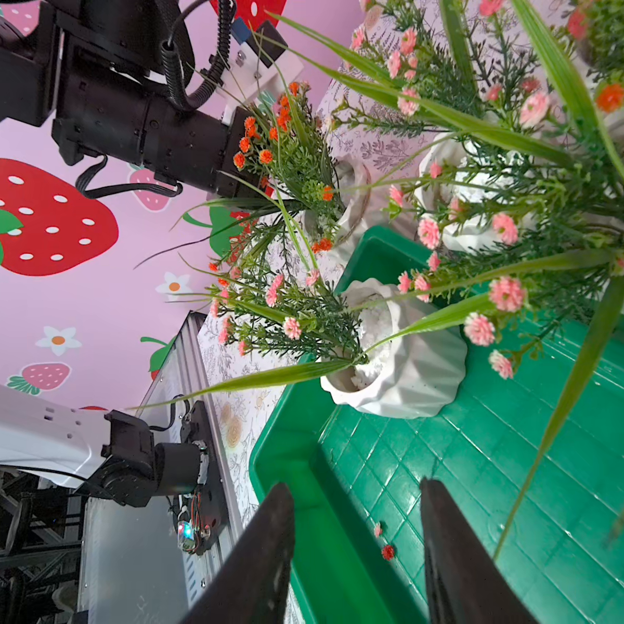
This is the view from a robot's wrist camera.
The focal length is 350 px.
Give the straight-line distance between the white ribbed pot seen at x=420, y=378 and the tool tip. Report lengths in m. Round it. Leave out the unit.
0.15
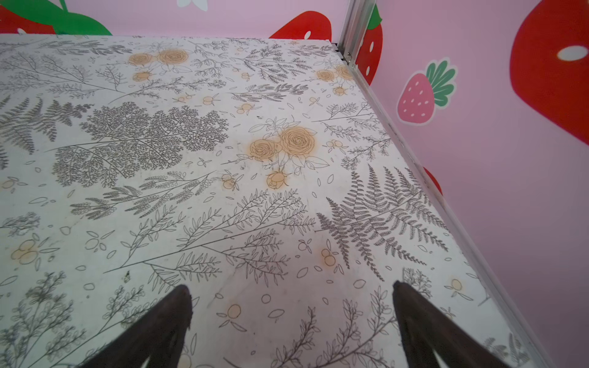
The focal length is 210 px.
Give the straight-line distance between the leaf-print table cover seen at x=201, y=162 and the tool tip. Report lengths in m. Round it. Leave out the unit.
0.16
